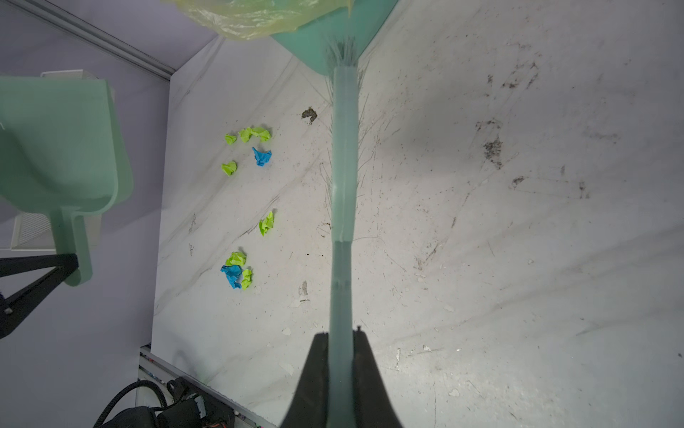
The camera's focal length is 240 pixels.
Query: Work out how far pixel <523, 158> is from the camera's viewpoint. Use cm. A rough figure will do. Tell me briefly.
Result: The camera is separated from pixel <523, 158> by 22 cm.
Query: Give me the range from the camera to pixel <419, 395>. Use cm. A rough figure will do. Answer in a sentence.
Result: Relative to the camera, pixel <419, 395> sits at a depth of 25 cm.
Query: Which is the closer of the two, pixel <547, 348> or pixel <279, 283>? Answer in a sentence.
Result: Between pixel <547, 348> and pixel <279, 283>, the lens is nearest to pixel <547, 348>.
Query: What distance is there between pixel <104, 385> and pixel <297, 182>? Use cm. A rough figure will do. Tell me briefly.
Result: Pixel <104, 385> and pixel <297, 182> are 69 cm apart.
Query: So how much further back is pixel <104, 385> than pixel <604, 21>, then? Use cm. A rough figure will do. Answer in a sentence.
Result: The distance from the camera to pixel <104, 385> minus the distance to pixel <604, 21> comes out to 38 cm.
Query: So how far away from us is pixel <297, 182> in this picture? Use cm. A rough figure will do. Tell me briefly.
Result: The range from the camera to pixel <297, 182> is 38 cm.
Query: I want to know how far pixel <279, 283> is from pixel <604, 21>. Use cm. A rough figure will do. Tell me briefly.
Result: distance from pixel <279, 283> to pixel <604, 21> is roughly 44 cm
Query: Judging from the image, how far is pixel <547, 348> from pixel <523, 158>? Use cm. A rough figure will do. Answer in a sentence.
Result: Measured in 3D, the distance from pixel <547, 348> to pixel <523, 158> is 15 cm.
